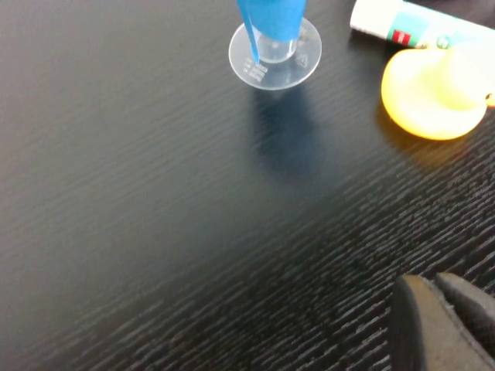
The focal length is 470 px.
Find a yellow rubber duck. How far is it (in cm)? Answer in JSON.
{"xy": [437, 90], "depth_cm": 21.3}
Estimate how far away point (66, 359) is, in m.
0.21
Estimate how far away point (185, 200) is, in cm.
23.5
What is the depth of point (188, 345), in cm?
20.6
